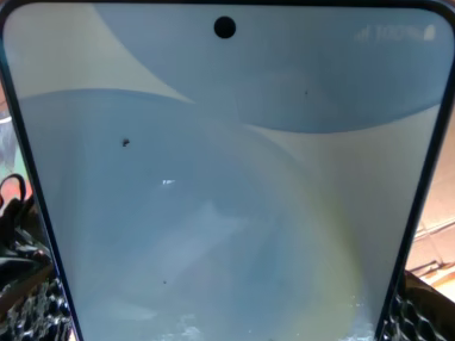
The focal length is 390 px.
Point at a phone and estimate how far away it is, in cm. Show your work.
Pixel: (234, 206)
Endpoints: (29, 172), (432, 172)
Size in pixels = 432 - 29 = 403 px
Actual size ≈ 7.4 cm
Depth = focal length × actual size / size in pixels = 390 × 7.4 / 403 = 7.2 cm
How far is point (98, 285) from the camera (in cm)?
8.4
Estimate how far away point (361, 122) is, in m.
0.067
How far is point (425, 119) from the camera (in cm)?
6.6
